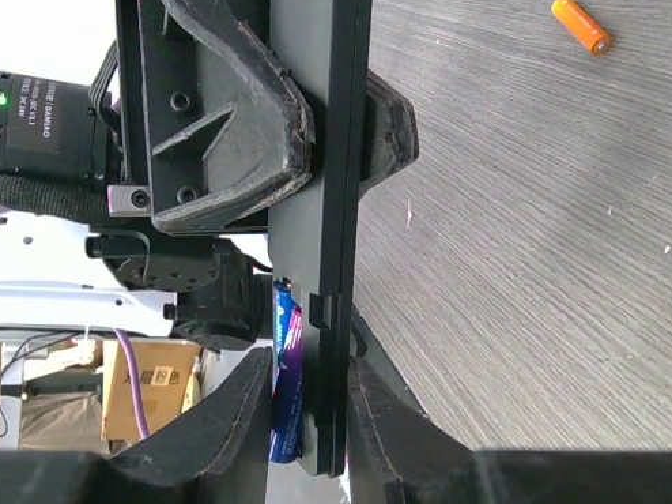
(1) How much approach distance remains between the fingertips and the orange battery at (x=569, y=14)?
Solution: The orange battery at (x=569, y=14) is 20 centimetres ahead.
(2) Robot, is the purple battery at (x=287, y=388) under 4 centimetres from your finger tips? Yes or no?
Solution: Yes.
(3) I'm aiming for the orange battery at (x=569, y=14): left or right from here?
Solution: Right, judging by the image.
